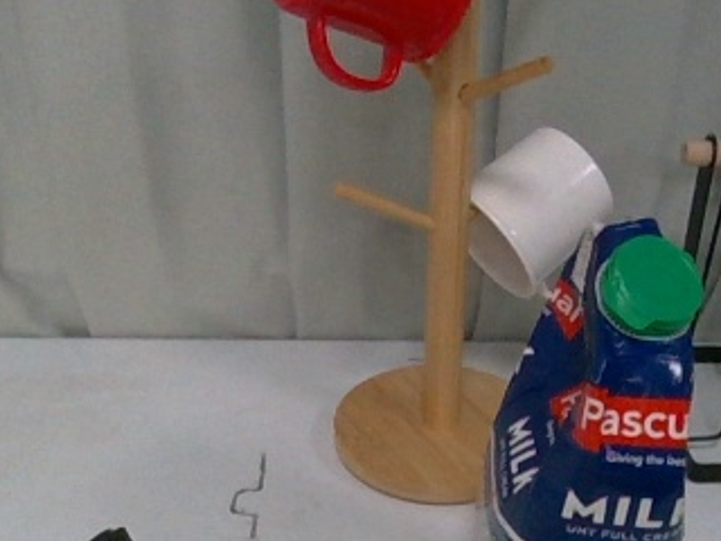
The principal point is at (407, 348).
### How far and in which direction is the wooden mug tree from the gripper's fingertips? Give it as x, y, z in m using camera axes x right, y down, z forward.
(-0.007, 0.027, 0.424)

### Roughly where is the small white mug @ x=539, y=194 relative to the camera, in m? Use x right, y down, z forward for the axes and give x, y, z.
(0.068, -0.080, 0.466)

